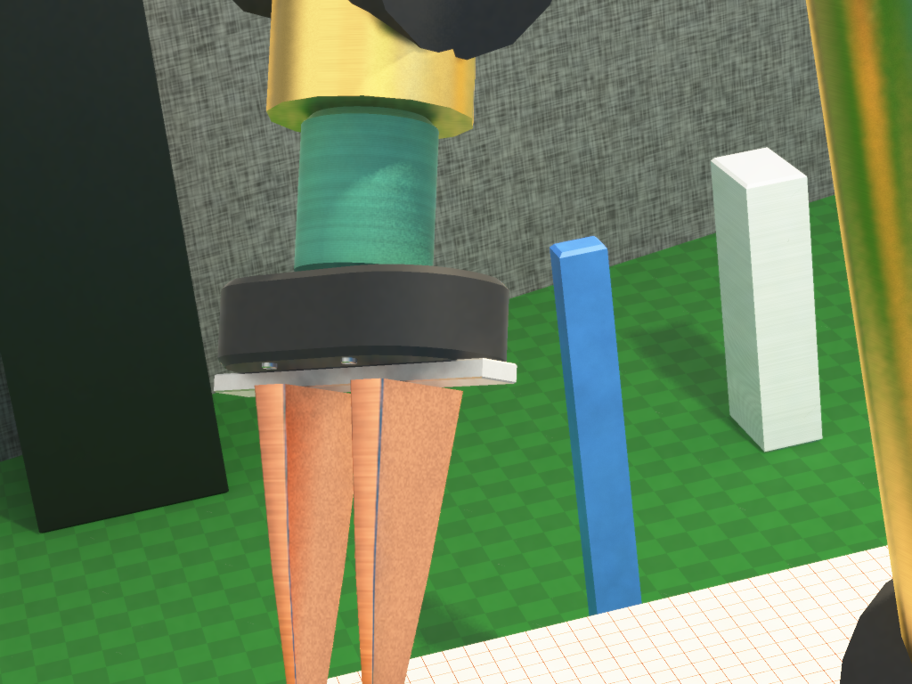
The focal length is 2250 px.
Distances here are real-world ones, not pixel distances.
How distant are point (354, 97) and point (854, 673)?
375 millimetres

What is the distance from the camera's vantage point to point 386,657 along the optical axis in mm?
678

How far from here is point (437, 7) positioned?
686 millimetres

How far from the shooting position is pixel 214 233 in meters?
3.323

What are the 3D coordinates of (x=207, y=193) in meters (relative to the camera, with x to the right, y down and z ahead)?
(-0.365, -0.217, 3.298)

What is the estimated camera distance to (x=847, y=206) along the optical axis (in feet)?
2.646

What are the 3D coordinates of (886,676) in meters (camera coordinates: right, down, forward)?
(0.175, 0.136, 0.913)

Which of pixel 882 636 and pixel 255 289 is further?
pixel 882 636

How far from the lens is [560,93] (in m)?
3.542

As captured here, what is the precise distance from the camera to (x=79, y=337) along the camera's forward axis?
2949mm

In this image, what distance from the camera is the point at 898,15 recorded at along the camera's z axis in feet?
2.467

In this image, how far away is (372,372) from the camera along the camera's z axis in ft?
2.258

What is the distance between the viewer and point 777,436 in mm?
2998

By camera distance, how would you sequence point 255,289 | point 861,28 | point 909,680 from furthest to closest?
point 909,680 > point 861,28 > point 255,289

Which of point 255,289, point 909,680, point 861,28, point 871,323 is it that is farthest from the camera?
point 909,680

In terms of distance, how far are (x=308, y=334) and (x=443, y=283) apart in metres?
0.045

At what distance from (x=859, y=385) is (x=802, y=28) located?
81.3 cm

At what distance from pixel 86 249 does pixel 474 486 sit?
601 millimetres

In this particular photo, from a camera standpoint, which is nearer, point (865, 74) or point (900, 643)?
point (865, 74)

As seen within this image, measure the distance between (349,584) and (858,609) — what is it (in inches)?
64.55

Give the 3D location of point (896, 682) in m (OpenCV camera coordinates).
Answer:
(0.178, 0.137, 0.909)

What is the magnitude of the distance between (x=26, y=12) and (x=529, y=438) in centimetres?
90.3

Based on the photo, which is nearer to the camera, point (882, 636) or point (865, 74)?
point (865, 74)
